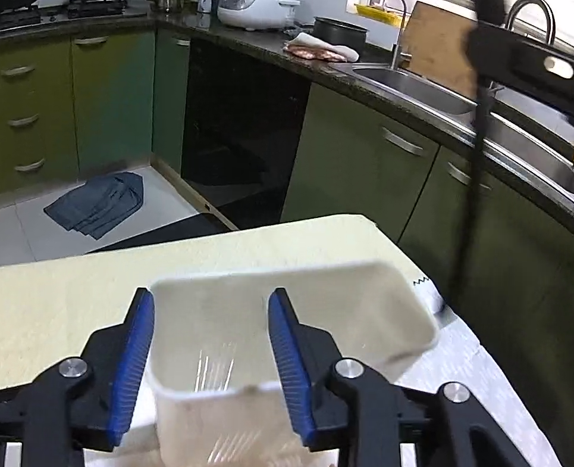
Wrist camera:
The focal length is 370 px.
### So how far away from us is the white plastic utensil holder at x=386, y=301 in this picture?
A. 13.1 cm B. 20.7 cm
B

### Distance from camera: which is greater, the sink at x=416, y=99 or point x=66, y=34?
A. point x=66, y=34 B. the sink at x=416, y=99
A

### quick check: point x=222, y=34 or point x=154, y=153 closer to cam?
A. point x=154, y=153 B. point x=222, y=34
B

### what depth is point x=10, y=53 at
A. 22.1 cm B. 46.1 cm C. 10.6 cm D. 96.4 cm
D

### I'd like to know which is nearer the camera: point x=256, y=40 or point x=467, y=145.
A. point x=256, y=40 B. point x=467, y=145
B

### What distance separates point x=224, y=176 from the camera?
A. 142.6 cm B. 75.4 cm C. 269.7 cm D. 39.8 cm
A

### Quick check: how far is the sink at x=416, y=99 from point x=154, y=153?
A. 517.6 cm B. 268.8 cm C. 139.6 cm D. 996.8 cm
C

